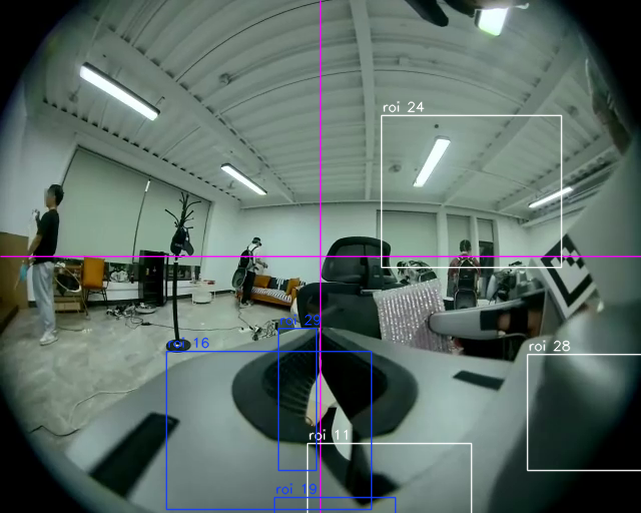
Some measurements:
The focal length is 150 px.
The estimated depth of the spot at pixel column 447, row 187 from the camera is 2.55m.
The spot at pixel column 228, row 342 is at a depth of 1.60m.
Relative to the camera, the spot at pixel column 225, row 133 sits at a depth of 1.56m.
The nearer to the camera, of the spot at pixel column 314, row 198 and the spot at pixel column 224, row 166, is the spot at pixel column 224, row 166.
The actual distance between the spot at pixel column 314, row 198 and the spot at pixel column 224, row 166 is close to 2.18m.
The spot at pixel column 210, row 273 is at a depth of 3.47m.
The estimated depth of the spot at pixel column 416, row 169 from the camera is 2.23m.
